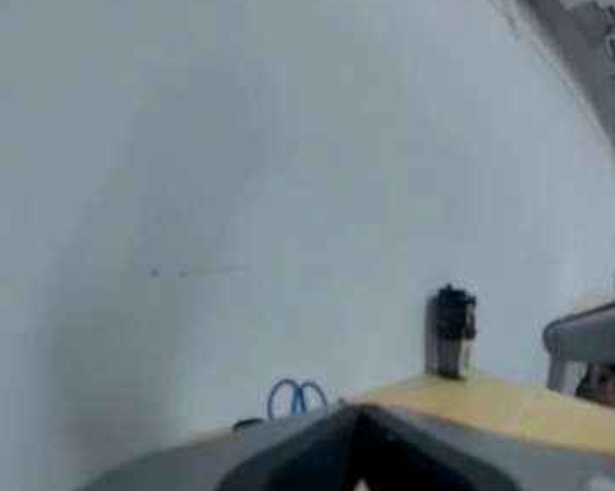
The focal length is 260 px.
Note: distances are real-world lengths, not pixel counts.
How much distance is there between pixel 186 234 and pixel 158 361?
0.178 m

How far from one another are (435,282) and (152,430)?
22.90 inches

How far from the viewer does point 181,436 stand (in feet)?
1.047

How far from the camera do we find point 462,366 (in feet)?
1.351

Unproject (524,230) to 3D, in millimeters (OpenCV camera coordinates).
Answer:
(700, -68, 668)

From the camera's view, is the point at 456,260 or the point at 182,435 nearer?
the point at 182,435

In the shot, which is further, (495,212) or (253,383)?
(495,212)

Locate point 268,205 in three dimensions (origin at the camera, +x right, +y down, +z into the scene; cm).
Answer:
(-5.8, -6.0, 39.3)

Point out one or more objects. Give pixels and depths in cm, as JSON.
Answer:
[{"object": "scissors", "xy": [296, 397], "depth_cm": 27.6}]

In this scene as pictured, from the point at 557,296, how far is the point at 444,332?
85.1 cm

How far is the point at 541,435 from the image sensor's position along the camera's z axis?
0.684 feet

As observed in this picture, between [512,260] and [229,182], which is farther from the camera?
[512,260]

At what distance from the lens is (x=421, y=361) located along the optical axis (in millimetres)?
487

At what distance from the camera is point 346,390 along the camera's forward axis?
1.379 ft

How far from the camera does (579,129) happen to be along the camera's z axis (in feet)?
3.568

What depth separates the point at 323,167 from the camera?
428mm

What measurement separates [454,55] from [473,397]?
860 millimetres

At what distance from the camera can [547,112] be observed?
83.4 centimetres
